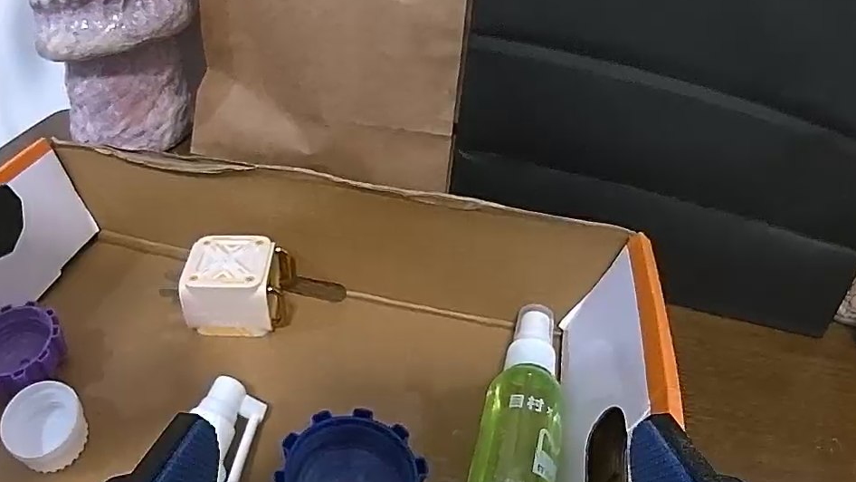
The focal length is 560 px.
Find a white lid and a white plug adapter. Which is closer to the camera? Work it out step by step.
White lid: at (42, 426), depth ≈ 18.4 cm
White plug adapter: at (231, 285), depth ≈ 23.8 cm
Comparison: 18.4 < 23.8
Closer to the camera: white lid
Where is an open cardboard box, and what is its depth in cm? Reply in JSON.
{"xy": [615, 371], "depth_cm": 19.7}
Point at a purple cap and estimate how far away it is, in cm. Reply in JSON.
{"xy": [15, 344], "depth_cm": 21.4}
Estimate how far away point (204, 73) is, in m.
0.411
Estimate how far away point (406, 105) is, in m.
0.324
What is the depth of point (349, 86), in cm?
32.7
